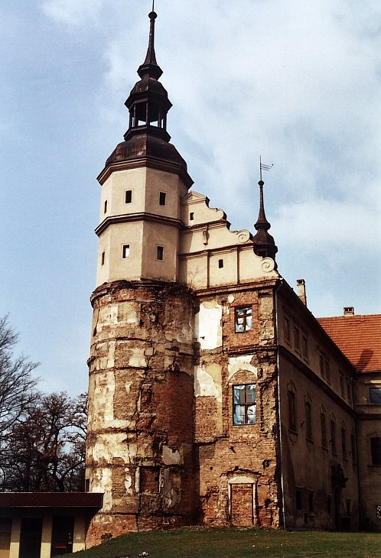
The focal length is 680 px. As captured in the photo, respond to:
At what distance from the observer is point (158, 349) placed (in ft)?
91.7

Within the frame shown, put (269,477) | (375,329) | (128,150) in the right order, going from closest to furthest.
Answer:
(269,477)
(128,150)
(375,329)

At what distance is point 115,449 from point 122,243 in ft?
28.8

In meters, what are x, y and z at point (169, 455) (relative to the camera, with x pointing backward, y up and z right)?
(-26.78, -6.93, -0.82)

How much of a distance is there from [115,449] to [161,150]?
43.8 feet

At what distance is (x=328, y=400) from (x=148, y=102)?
17.9m

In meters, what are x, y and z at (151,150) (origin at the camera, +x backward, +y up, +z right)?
(-30.83, 5.77, -1.77)

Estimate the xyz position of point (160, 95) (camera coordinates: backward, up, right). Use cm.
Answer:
(-3288, 880, -145)

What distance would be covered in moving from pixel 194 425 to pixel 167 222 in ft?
29.4

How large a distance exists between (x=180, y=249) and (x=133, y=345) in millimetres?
5383

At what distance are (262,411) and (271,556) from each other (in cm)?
828

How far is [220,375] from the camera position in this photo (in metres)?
27.9

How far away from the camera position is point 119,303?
28516mm

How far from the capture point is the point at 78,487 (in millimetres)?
51344

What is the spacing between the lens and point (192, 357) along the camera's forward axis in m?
28.6

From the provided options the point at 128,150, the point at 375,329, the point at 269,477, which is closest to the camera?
the point at 269,477

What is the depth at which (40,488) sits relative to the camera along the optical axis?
46.0m

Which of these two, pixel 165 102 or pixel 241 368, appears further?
pixel 165 102

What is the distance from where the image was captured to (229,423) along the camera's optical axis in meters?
27.0

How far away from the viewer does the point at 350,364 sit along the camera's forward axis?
139ft

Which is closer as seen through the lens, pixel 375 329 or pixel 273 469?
pixel 273 469

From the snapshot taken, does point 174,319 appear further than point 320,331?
No

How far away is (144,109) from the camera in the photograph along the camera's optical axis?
108ft
